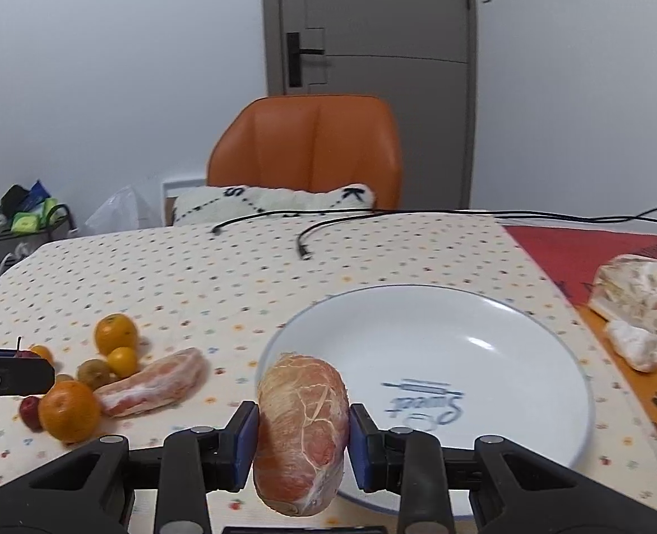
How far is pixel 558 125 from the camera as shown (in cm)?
108.6

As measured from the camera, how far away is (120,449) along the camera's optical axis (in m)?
0.076

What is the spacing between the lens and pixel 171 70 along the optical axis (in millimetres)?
1551

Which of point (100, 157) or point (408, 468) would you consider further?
point (100, 157)

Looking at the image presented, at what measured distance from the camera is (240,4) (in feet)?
4.778

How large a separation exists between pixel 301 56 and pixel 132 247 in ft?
4.399

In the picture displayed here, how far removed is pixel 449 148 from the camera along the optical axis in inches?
69.80

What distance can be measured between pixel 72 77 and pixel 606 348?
205.1 centimetres

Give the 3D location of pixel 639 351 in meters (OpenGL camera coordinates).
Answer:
(0.267, -0.063, -0.280)

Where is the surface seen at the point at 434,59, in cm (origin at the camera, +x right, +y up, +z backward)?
(45.5, 89.4, -159.9)

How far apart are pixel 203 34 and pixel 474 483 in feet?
6.011

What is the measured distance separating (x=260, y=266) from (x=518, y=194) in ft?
4.031

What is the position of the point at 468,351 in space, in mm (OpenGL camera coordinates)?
(105, -61, -297)

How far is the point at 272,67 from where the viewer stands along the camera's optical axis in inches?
62.13

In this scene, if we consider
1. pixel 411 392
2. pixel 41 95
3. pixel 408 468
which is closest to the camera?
pixel 408 468

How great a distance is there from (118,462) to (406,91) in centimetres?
181.4

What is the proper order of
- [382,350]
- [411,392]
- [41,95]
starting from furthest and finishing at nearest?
[41,95], [382,350], [411,392]

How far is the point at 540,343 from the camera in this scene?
267 mm

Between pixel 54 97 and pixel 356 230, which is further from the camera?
pixel 54 97

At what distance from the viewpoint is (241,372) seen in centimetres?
29.7

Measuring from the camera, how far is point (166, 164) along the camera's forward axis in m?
1.727

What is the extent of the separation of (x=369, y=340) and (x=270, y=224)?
316mm

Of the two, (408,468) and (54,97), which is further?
(54,97)
